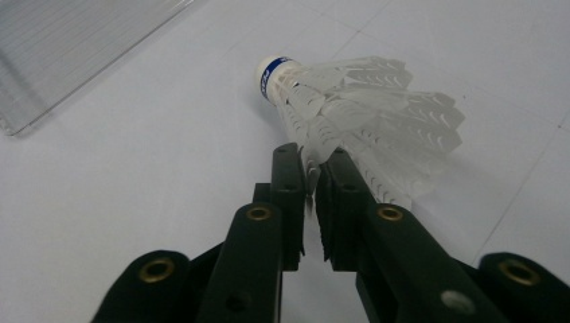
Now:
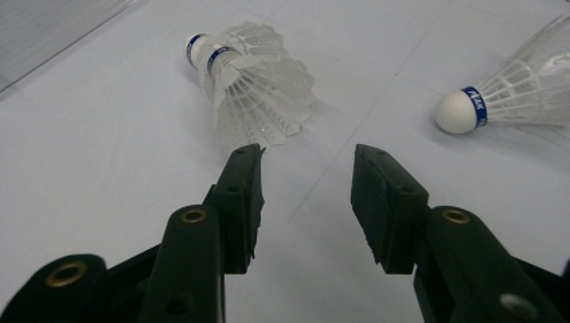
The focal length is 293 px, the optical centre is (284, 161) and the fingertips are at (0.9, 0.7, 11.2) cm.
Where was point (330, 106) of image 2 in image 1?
[462, 168]
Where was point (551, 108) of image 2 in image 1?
out of view
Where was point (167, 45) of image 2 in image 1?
[229, 62]
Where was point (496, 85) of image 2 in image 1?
out of view
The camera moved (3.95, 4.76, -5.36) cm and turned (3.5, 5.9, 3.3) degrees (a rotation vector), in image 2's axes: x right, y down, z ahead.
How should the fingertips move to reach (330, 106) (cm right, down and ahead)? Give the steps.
Same point in image 1: (462, 168)
Lens distortion: small
Corrected for the turn = (462, 168) rotated by (-3.5, -5.9, -3.3) degrees = (424, 176)
Shift in x = 424 - 330 = 94 px
Pixels from centre = 424 - 284 = 140 px
Depth = (focal length * move right - pixels from centre * move ahead) / shift = (293 * 3.95 - 140 * (-5.36)) / 94 = (1157.35 - (-750.4)) / 94 = 1907.75 / 94 = 20.3 cm
Right of the camera = (x - centre x) * depth / focal length = (330 - 284) * 20.3 / 293 = 3.2 cm
Down from the camera = (y - centre y) * depth / focal length = (106 - 161) * 20.3 / 293 = -3.8 cm
From the fingertips = (right, down, depth) - fingertips = (3.2, -3.8, 20.3) - (0.9, 0.7, 11.2) = (2.3, -4.5, 9.1) cm
Is that point where the fingertips would close? no
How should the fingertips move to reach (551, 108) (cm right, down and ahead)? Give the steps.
Same point in image 1: out of view, so can't triangulate
Estimated depth: about 15.6 cm
Right of the camera: about 14.4 cm
Down from the camera: about -2.8 cm
From the fingertips = (right, down, depth) - fingertips = (14.4, -2.8, 15.6) - (0.9, 0.7, 11.2) = (13.5, -3.5, 4.4) cm
Is that point where the fingertips would close? no
